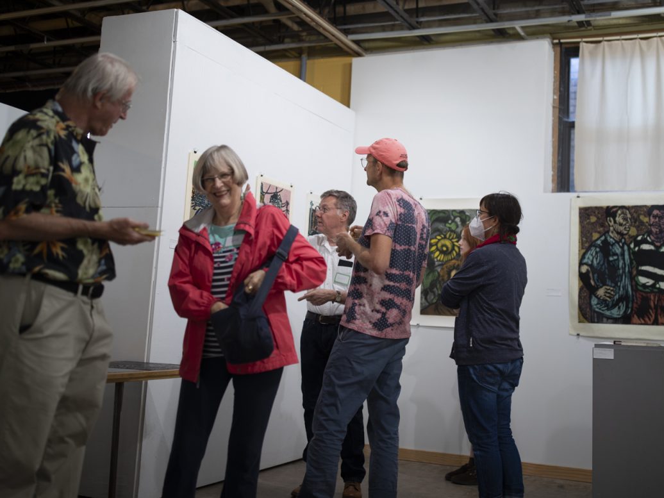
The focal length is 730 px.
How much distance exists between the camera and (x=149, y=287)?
394 centimetres

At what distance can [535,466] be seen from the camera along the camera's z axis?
5.38 m

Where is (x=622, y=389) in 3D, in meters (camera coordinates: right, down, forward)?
(1.59, 0.77, 3.96)

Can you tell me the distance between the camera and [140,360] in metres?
3.92

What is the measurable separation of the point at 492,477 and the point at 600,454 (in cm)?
92

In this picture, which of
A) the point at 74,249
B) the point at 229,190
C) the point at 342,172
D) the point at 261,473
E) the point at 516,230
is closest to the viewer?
the point at 74,249

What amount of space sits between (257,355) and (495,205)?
71.0 inches

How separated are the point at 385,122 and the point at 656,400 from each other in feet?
10.7

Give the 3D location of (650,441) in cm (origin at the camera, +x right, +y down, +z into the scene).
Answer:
(170, 103, 387)

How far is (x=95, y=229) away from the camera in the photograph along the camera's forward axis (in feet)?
6.70

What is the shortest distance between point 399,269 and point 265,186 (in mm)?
2117

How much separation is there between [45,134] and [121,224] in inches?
12.7

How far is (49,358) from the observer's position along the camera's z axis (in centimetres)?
199

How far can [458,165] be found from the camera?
19.4 feet

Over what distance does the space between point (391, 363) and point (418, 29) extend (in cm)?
379

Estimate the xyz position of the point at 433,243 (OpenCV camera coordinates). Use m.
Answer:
(0.82, -0.05, 5.88)

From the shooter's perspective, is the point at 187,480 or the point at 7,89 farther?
the point at 7,89

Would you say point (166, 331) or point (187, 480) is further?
point (166, 331)

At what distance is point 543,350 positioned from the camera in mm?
5467

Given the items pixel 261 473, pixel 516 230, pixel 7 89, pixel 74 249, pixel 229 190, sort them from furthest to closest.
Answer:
pixel 7 89 → pixel 261 473 → pixel 516 230 → pixel 229 190 → pixel 74 249

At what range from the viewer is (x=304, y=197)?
5463mm

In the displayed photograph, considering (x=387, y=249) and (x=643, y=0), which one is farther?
(x=643, y=0)

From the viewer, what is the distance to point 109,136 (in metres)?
4.11
